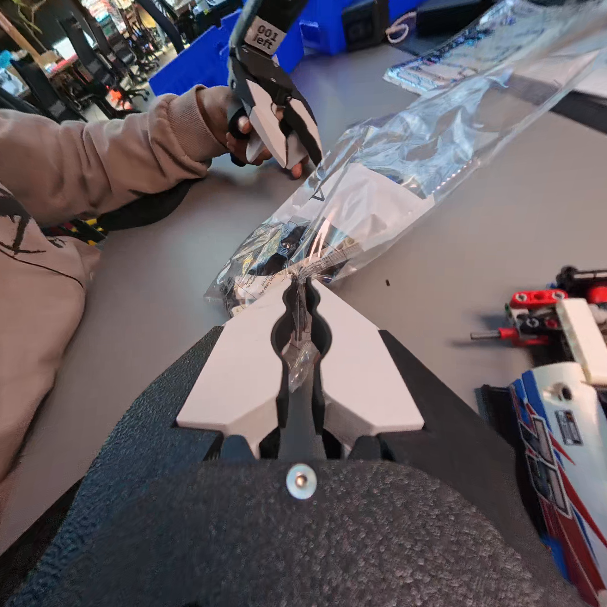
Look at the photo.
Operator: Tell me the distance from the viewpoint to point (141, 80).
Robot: Approximately 484.3 cm.
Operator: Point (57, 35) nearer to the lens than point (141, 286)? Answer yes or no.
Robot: no
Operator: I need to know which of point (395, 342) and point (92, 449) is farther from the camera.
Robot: My answer is point (92, 449).
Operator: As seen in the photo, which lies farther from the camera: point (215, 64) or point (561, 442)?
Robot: It would be point (215, 64).
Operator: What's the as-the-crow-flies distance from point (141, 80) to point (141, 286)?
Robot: About 681.5 cm.
